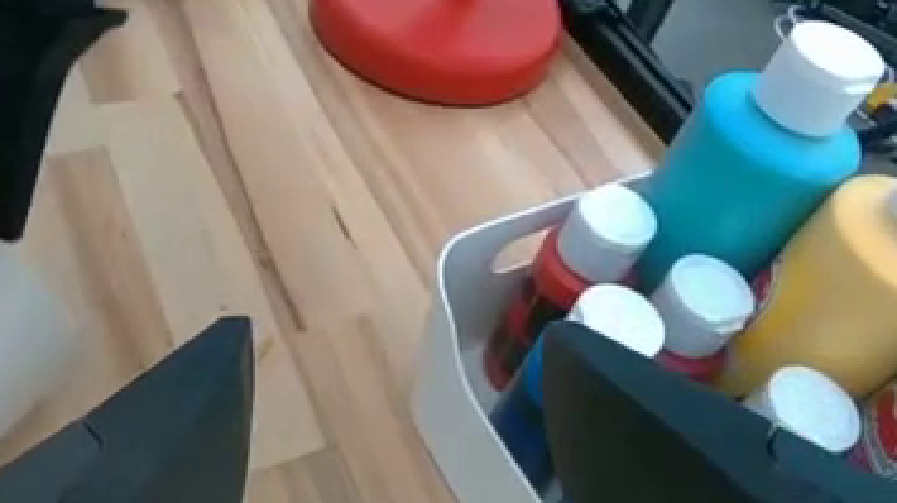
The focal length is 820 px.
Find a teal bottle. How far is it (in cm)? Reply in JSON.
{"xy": [764, 152], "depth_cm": 24.0}
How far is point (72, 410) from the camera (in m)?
0.303
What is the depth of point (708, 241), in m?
0.263
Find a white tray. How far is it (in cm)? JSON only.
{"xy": [456, 395], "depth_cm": 27.6}
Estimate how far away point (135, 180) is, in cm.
37.9
